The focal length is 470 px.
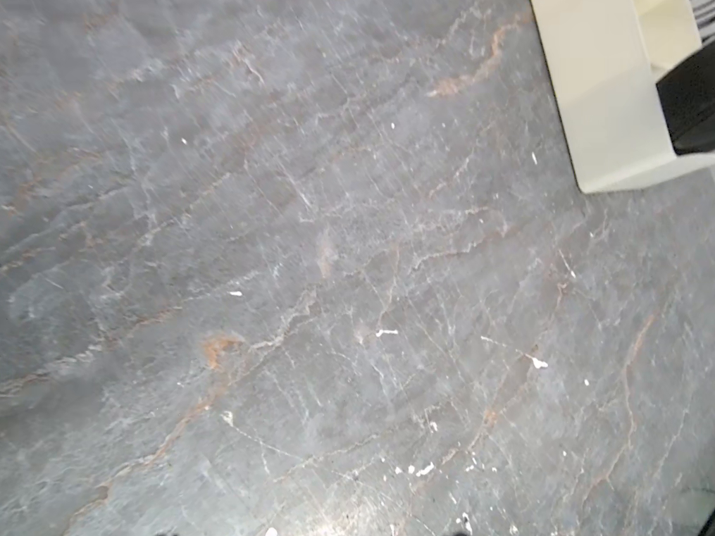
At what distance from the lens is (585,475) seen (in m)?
0.347

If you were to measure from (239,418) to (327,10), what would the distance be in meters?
0.229

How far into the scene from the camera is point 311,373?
0.770ft

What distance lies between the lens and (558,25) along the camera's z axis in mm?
417

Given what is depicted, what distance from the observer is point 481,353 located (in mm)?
311

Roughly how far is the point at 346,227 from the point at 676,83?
264 millimetres

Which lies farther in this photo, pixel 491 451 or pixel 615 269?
pixel 615 269

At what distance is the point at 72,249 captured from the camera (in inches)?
7.12

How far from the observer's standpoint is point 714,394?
48.9 cm

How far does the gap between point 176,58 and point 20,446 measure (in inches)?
6.85

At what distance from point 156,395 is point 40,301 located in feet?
0.187

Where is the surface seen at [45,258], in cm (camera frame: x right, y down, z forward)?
(-12.4, -0.3, 17.5)

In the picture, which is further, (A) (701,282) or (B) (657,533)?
(A) (701,282)

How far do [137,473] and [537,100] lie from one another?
0.388 m

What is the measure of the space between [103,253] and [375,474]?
16.7cm

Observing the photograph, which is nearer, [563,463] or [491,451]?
[491,451]

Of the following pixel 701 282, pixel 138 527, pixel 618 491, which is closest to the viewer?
pixel 138 527

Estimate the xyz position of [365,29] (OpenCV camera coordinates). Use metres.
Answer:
(0.003, -0.142, 0.309)

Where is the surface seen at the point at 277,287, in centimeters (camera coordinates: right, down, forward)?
(-4.1, 0.9, 23.4)

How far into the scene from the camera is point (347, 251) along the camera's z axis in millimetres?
264

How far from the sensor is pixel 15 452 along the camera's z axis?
15.6cm

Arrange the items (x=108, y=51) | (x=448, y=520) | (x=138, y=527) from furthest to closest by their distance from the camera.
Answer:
1. (x=448, y=520)
2. (x=108, y=51)
3. (x=138, y=527)

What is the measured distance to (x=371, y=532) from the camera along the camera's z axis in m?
0.236
